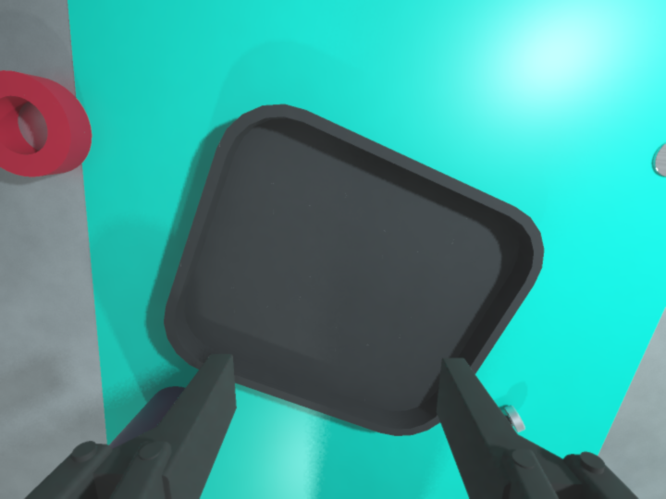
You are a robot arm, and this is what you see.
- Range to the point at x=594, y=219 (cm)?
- ~24 centimetres.
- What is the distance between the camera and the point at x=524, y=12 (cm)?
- ~20 centimetres.
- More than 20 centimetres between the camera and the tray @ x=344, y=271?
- Yes.
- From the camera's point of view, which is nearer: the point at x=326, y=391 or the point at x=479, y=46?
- The point at x=479, y=46.
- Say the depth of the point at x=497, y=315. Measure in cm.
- ~24 centimetres.
